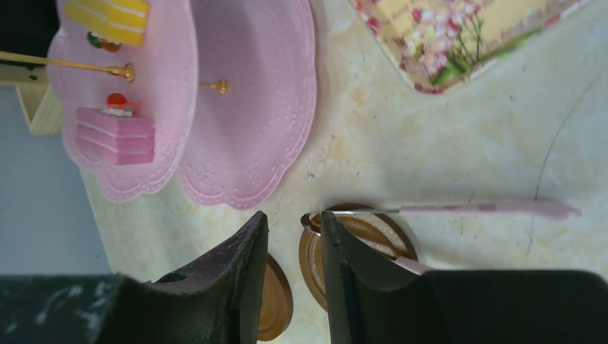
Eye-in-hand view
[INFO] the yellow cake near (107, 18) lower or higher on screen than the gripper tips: higher
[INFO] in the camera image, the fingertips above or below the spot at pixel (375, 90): below
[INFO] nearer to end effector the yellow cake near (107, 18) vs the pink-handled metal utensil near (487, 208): the pink-handled metal utensil
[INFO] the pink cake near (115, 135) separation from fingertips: 15.5 cm
